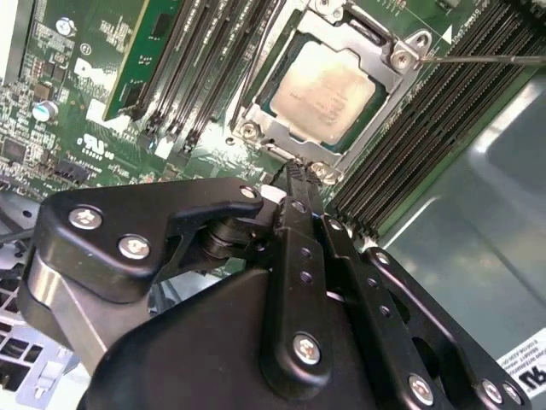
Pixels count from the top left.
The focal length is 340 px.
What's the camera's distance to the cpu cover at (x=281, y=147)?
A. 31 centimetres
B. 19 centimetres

B

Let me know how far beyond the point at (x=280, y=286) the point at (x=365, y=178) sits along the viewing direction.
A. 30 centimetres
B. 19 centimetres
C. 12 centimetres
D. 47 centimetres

C

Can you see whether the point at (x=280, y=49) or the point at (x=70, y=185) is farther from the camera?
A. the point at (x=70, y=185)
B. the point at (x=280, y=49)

A

